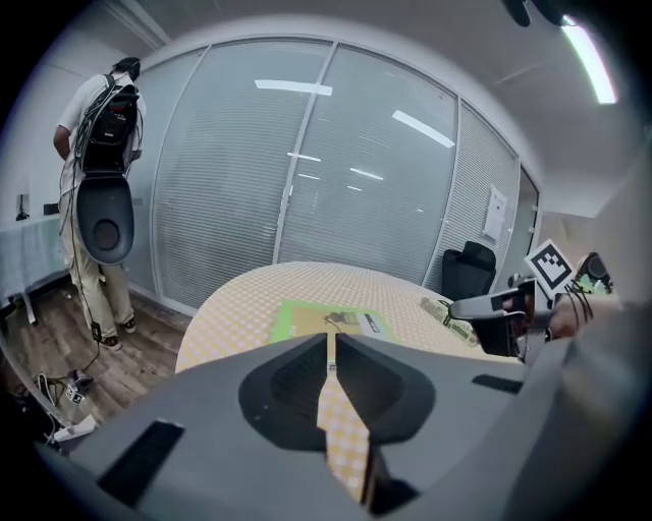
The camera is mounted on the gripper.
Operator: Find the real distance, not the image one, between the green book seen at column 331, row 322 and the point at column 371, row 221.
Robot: About 775 mm.
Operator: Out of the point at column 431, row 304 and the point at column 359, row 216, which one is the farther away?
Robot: The point at column 359, row 216.
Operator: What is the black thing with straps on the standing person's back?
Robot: A backpack
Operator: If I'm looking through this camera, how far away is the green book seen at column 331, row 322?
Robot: About 301 mm.
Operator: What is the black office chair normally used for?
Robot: Sitting on
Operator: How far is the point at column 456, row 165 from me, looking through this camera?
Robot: About 855 mm.
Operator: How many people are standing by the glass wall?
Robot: There is one person standing there.
